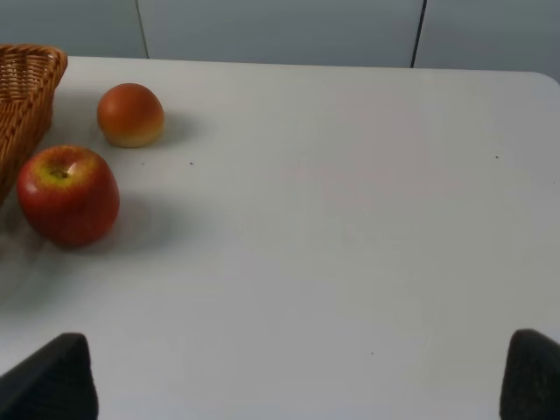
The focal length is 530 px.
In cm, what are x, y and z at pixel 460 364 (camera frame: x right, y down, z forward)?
(13.3, 11.4, 40.2)

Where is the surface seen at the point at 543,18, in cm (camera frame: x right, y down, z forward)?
(36.1, -26.5, 74.1)

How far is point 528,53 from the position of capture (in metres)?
0.776

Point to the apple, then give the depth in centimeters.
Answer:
(69,195), 43.1 centimeters

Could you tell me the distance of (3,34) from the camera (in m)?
0.835

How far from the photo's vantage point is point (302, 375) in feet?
1.287

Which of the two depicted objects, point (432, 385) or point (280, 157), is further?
point (280, 157)

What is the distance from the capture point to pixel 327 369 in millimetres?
396

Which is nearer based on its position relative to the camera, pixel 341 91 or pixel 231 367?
pixel 231 367

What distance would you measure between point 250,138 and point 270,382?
0.284 metres

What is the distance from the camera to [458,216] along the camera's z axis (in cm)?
50.7

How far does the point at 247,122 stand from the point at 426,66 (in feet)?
1.139

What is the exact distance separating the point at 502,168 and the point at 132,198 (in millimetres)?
376

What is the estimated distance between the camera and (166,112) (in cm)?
61.5

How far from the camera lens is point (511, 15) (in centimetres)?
74.2

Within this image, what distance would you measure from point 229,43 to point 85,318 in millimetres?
521

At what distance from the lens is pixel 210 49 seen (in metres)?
0.821

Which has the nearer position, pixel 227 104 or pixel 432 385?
pixel 432 385
